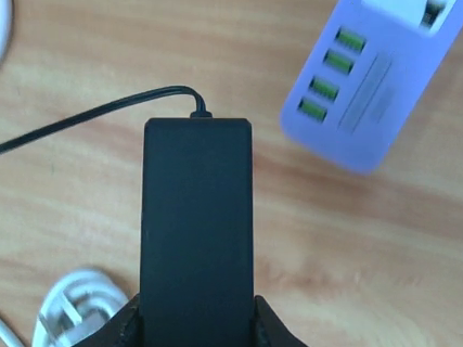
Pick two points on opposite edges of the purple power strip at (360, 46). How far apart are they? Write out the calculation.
Actual span ≈ 4.9 cm
Endpoints: (325, 25), (426, 86)
Span in pixels = √((426 − 325)² + (86 − 25)²) = 118 px
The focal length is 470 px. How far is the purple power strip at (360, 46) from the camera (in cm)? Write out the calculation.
Depth = focal length × actual span ÷ span in pixels = 470 × 4.9 ÷ 118 = 19.5 cm
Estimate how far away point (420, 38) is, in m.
0.186
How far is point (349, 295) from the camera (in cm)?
24.3
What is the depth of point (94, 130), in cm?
25.3
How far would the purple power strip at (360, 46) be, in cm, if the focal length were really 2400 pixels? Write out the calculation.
Depth = focal length × actual span ÷ span in pixels = 2400 × 4.9 ÷ 118 = 99.7 cm
